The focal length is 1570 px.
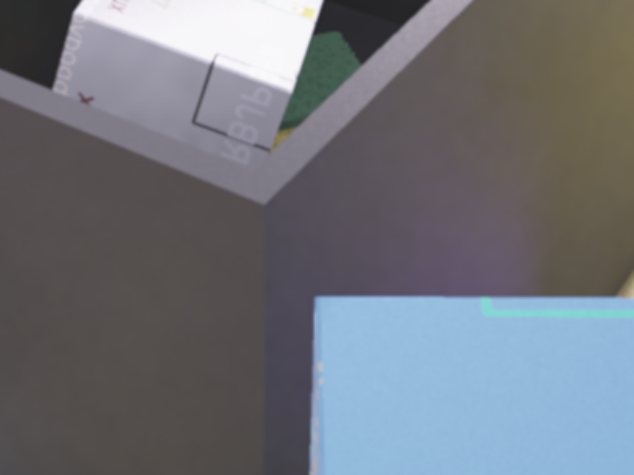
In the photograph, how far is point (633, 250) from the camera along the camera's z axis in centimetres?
60.8

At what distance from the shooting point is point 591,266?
1.828ft

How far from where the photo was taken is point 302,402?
1.172 feet

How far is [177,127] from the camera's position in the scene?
452 mm

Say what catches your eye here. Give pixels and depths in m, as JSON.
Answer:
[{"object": "box", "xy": [199, 24], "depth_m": 0.456}]

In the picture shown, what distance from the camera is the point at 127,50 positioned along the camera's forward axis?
1.447 ft

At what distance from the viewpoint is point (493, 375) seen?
28.1 centimetres

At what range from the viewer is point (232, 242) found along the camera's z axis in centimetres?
31.3

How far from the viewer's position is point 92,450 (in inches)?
15.19
